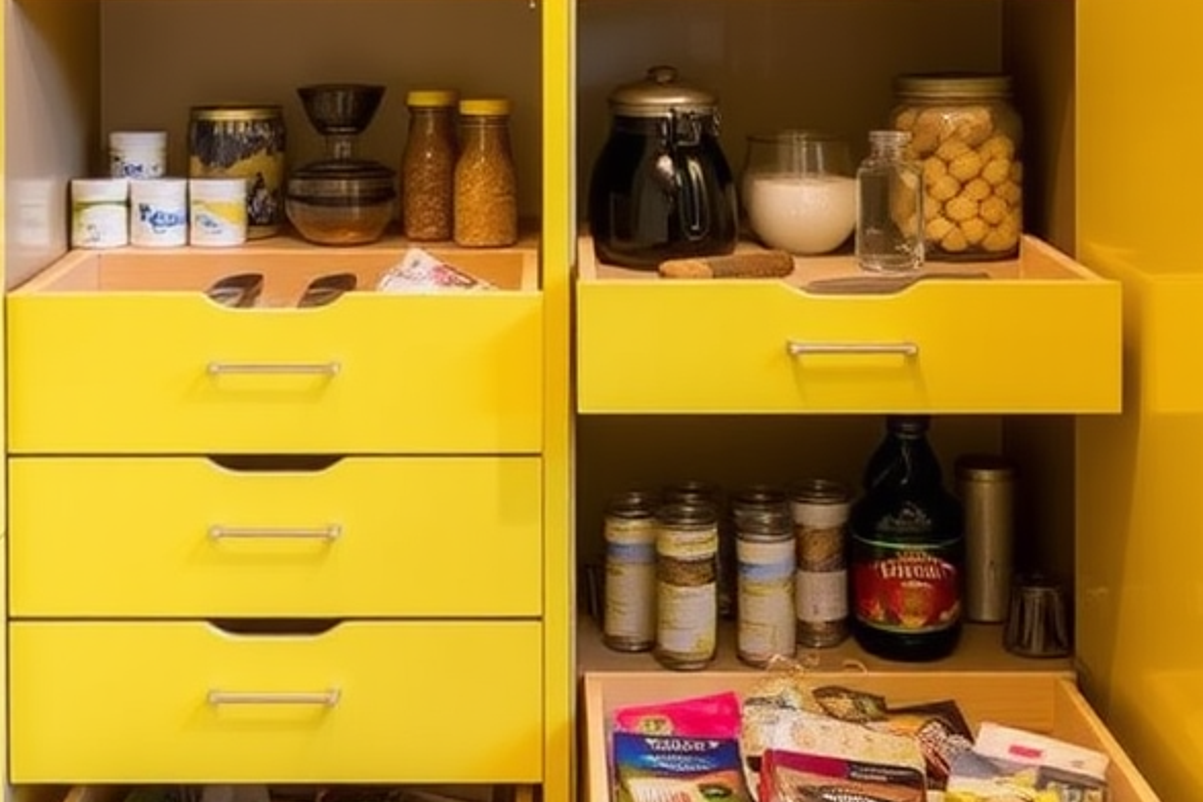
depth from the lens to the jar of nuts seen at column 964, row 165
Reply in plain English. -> From the lens, the jar of nuts seen at column 964, row 165 is about 7.5 ft away.
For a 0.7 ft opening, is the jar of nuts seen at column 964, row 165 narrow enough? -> yep
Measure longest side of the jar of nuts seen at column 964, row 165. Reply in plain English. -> Taking its longest dimension, the jar of nuts seen at column 964, row 165 measures about 0.6 ft.
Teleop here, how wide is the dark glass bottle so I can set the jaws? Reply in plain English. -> The dark glass bottle is roughly 0.3 ft across.
